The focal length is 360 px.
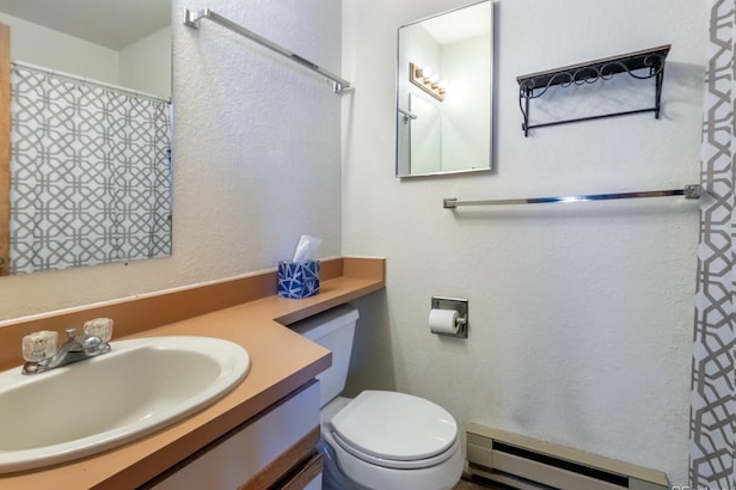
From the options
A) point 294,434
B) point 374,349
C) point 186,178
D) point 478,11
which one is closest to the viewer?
point 294,434

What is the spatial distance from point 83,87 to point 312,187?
33.6 inches

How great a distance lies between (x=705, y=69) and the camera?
109 cm

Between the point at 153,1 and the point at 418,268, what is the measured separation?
4.19 feet

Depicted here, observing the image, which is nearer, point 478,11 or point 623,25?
point 623,25

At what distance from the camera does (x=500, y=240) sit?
4.59 ft

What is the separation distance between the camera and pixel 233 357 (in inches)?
29.8

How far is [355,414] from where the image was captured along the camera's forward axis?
1187 millimetres

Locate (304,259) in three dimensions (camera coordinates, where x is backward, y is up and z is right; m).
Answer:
(-1.36, -0.06, -0.24)

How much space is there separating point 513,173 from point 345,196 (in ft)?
2.52

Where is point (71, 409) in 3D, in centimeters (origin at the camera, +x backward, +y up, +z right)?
(-70, -32, -59)

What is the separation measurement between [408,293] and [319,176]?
67 cm

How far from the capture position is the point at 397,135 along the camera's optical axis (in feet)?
5.25

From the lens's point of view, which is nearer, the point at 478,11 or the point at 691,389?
the point at 691,389

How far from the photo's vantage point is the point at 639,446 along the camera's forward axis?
121cm

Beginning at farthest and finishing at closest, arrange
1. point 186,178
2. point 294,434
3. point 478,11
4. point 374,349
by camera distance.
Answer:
1. point 374,349
2. point 478,11
3. point 186,178
4. point 294,434

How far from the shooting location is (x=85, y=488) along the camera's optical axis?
0.41 m

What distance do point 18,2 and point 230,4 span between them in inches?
23.7

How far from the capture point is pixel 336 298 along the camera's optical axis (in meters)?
1.31

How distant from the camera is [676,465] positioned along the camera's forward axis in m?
1.16

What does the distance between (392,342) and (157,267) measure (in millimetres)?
1031

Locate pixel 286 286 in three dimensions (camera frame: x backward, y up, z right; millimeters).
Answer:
(-1332, -154, -306)

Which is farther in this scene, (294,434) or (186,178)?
(186,178)
